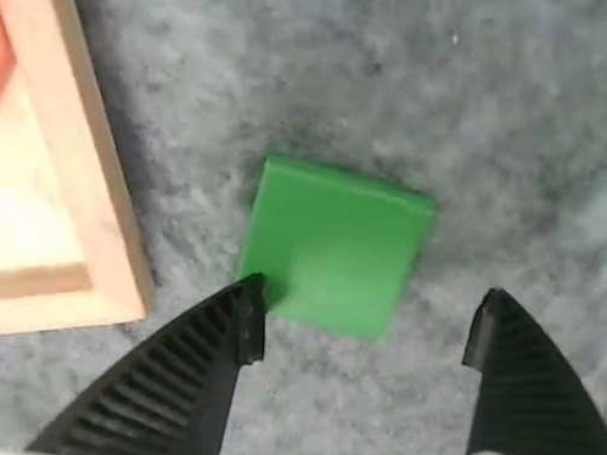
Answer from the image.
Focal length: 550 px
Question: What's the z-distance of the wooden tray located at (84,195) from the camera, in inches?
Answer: about 4.3in

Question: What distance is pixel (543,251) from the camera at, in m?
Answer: about 0.124m

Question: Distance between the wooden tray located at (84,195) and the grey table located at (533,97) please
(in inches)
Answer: about 3.6in

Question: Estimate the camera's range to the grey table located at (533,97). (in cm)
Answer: about 10.7cm

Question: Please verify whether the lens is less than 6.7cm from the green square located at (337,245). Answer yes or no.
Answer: no

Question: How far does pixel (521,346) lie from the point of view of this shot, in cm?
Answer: about 10.1cm

